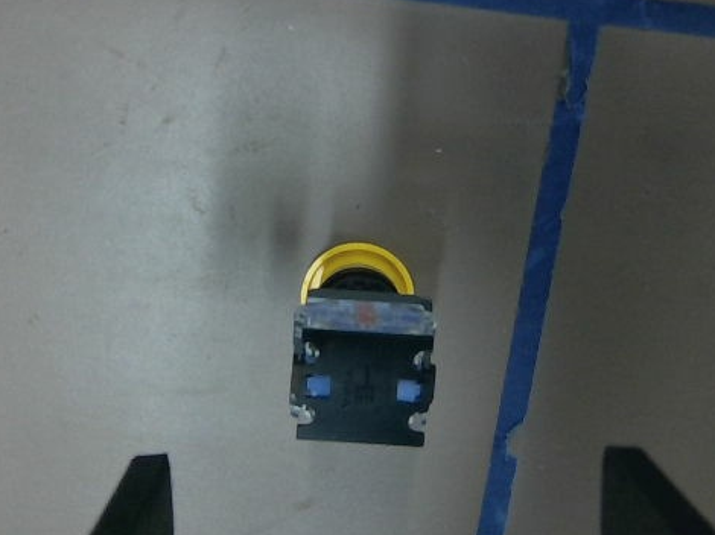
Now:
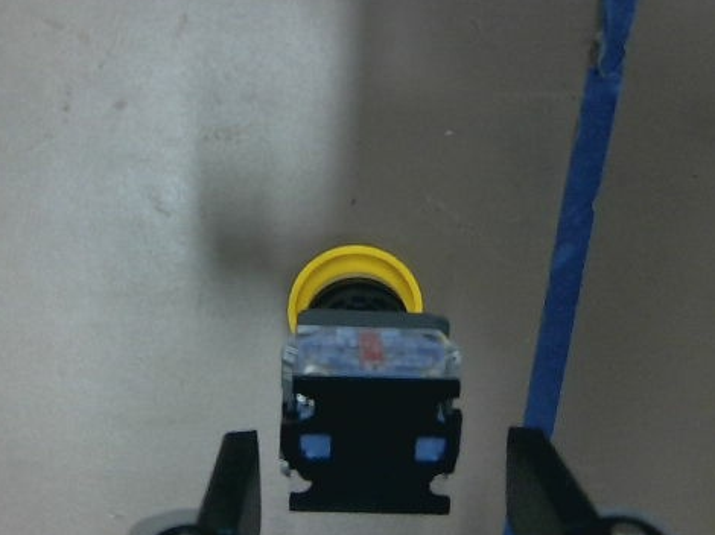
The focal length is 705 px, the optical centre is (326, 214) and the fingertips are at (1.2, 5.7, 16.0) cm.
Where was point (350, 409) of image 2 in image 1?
[347, 357]
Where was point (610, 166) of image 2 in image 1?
[575, 182]
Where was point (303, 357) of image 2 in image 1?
[311, 318]
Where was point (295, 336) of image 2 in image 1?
[306, 305]
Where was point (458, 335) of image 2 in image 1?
[445, 321]
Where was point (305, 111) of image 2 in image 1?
[319, 129]
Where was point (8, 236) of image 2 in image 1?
[69, 227]
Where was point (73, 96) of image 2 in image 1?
[129, 112]
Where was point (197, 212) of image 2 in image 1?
[226, 211]
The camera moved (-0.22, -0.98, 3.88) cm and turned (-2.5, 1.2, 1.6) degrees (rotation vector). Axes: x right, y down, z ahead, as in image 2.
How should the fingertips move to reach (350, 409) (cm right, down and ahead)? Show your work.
Match in image 1: (347, 357)
Lens distortion: small
With the camera's turn undone = (347, 357) rotated by (2.5, -1.2, -1.6) degrees = (336, 325)
Parallax in y = 325 − 409 = -84 px
Pixels from centre = 325 − 214 = 111 px
Depth = (focal length × move down − pixels from centre × move ahead) ÷ parallax = (705 × (-0.98) − 111 × 3.88) ÷ (-84) = (-690.9 − 430.68) ÷ (-84) = -1121.58 ÷ (-84) = 13.4 cm
Right of the camera = (x − centre x) × depth ÷ focal length = (350 − 326) × 13.4 ÷ 705 = 0.5 cm
Down from the camera = (y − centre y) × depth ÷ focal length = (409 − 214) × 13.4 ÷ 705 = 3.7 cm
From the fingertips = (right, down, depth) − fingertips = (0.5, 3.7, 13.4) − (1.2, 5.7, 16.0) = (-0.7, -2.0, -2.6) cm
If I closed now, would that point be between the fingertips? no
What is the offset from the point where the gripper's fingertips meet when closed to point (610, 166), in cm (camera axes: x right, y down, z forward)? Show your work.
Match in image 1: (575, 182)
Lens distortion: small
With the camera's turn undone = (575, 182) rotated by (2.5, -1.2, -1.6) degrees = (558, 145)
Parallax in x = 558 − 610 = -52 px
Pixels from centre = 558 − 326 = 232 px
Depth = (focal length × move right − pixels from centre × move ahead) ÷ parallax = (705 × (-0.22) − 232 × 3.88) ÷ (-52) = (-155.1 − 900.16) ÷ (-52) = -1055.26 ÷ (-52) = 20.3 cm
Right of the camera = (x − centre x) × depth ÷ focal length = (610 − 326) × 20.3 ÷ 705 = 8.2 cm
Down from the camera = (y − centre y) × depth ÷ focal length = (166 − 214) × 20.3 ÷ 705 = -1.4 cm
From the fingertips = (right, down, depth) − fingertips = (8.2, -1.4, 20.3) − (1.2, 5.7, 16.0) = (7.0, -7.1, 4.3) cm
If I closed now, would that point be between the fingertips? no
